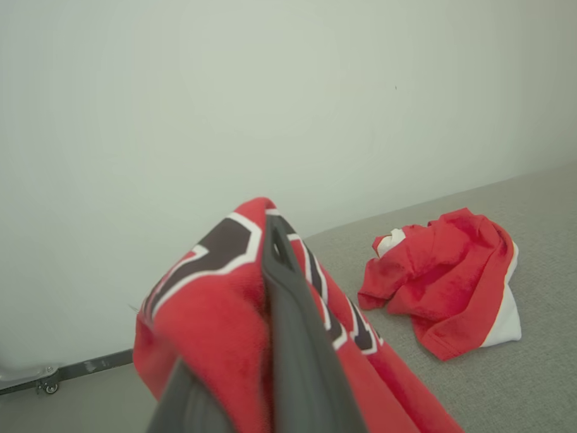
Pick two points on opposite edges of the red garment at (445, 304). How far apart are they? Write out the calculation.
Actual size ≈ 14.3 cm
Edge pixels: (424, 227), (460, 354)
Apparent size = √((460 − 424)² + (354 − 227)²) = 132 px
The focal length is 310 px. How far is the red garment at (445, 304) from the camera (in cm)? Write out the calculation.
Distance = focal length × actual size / apparent size = 310 × 14.3 / 132 = 33.6 cm
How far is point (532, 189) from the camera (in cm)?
58.3
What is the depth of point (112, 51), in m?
0.75
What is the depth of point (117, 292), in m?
0.97
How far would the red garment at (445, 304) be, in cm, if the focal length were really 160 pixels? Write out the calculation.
Distance = focal length × actual size / apparent size = 160 × 14.3 / 132 = 17.3 cm
